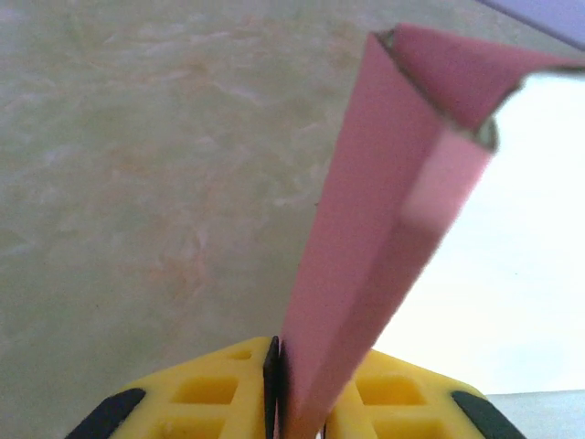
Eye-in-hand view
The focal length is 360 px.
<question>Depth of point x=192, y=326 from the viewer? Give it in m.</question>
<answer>0.154</answer>
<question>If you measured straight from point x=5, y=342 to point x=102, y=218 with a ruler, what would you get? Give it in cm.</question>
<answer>6.4</answer>
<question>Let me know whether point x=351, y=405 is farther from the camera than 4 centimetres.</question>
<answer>yes</answer>
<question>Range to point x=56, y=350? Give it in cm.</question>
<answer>13.8</answer>
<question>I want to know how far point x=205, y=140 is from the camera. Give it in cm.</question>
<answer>22.0</answer>
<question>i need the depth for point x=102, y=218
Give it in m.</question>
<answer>0.175</answer>
